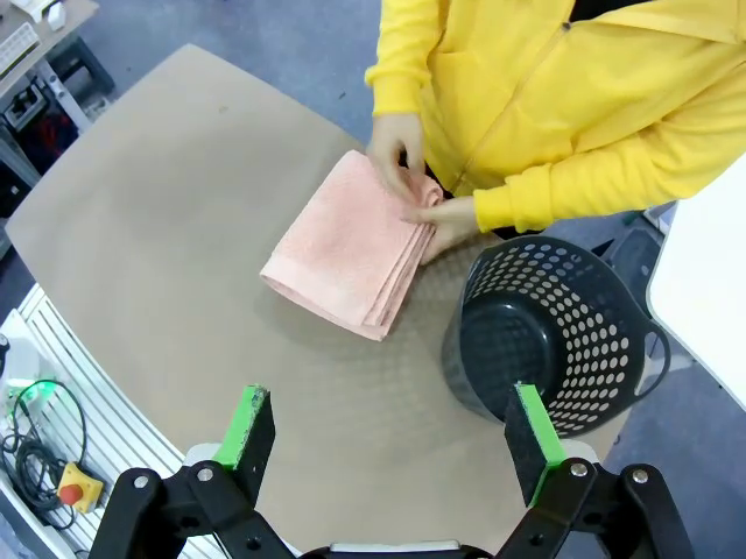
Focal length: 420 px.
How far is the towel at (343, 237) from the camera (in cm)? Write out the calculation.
Real size: about 19.3 cm
Endpoints: (301, 212), (412, 279)
Apparent size = sqrt((412 - 301)^2 + (279 - 212)^2) = 130 px
Distance from the camera = focal length * real size / apparent size = 420 * 19.3 / 130 = 62.4 cm
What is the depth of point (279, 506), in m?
0.557
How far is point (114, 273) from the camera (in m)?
0.644
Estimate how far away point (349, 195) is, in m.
0.633
